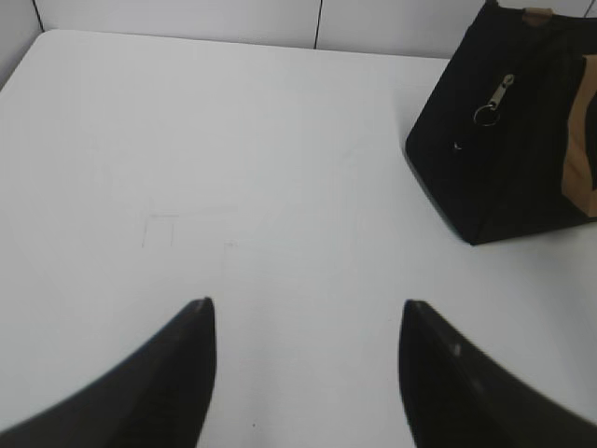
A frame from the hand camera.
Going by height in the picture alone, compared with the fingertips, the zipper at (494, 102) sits higher.
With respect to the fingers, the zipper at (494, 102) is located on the right.
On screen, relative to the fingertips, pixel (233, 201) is higher.
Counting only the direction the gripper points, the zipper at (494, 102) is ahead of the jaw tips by 0.299 m.
